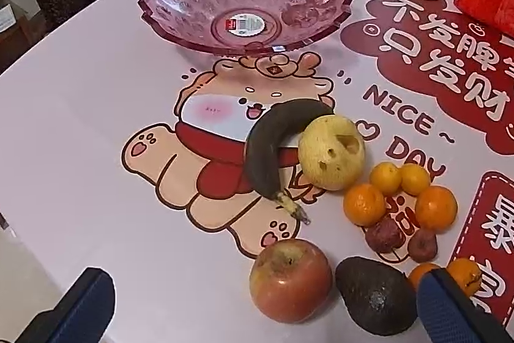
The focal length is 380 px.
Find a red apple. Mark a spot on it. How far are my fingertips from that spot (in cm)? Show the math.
Where the fingertips would meet: pixel (261, 266), depth ≈ 13.1 cm
Red apple: pixel (292, 282), depth ≈ 27.4 cm
Forward = object depth − fingertip depth = 27.4 − 13.1 = 14.3 cm
Right of the fingertips ≈ 2.3 cm
Down from the fingertips ≈ 5.1 cm
Distance = √(forward² + right² + down²) = √(14.3² + 2.3² + 5.1²) = 15.4 cm
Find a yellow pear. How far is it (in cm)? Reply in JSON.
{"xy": [332, 154], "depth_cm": 33.2}
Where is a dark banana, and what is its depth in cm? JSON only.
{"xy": [268, 150], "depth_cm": 36.9}
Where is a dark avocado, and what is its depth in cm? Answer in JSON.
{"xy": [375, 297], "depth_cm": 27.5}
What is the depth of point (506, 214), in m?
0.364
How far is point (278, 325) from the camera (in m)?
0.306
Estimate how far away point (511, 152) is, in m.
0.409
